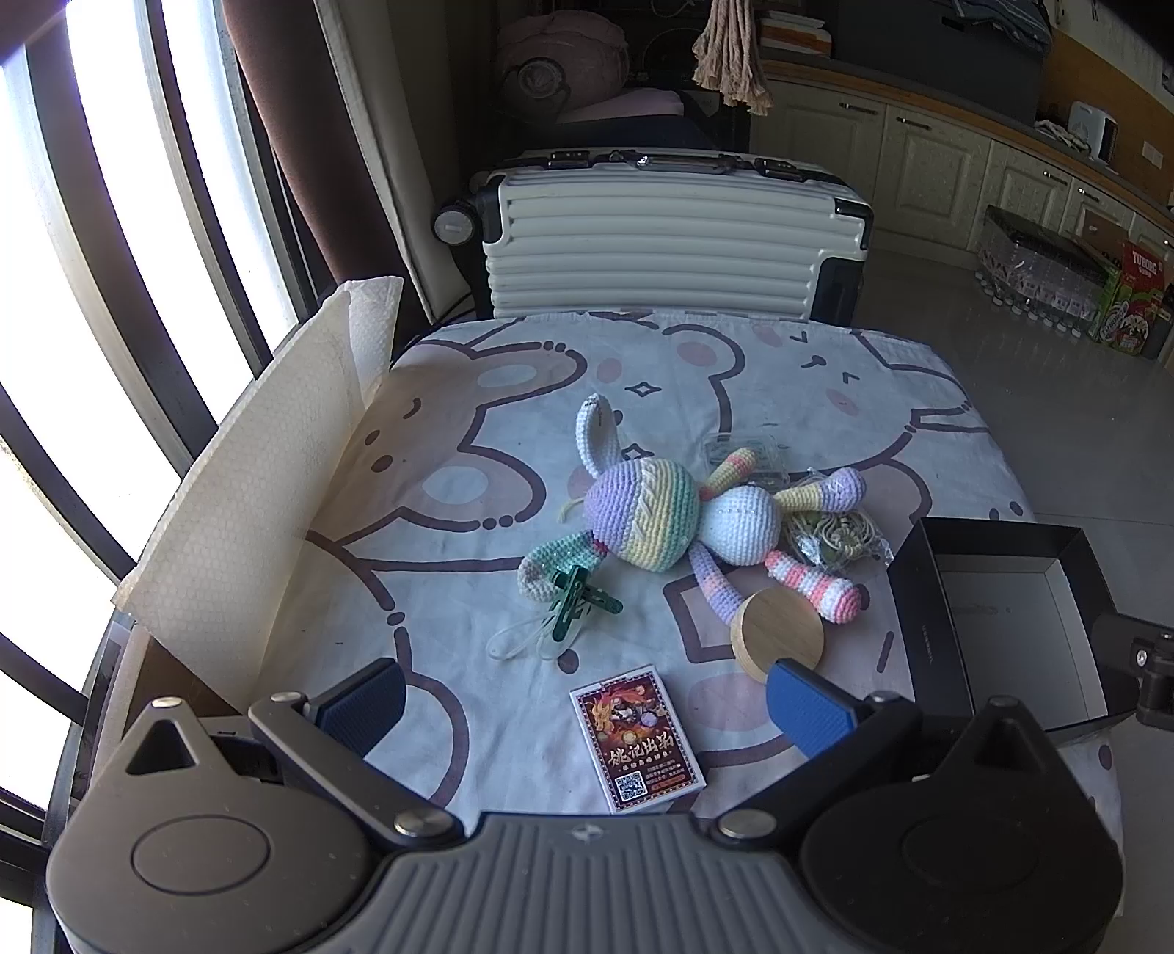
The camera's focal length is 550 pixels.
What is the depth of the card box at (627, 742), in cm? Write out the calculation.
Real size ≈ 6.0 cm
Edges: (591, 755), (680, 725)
Size in pixels = √((680 − 591)² + (755 − 725)²) = 94 px
Distance = focal length × real size / size in pixels = 550 × 6.0 / 94 = 35.1 cm
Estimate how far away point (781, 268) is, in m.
0.701
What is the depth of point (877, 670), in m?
0.345
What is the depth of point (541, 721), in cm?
35.1
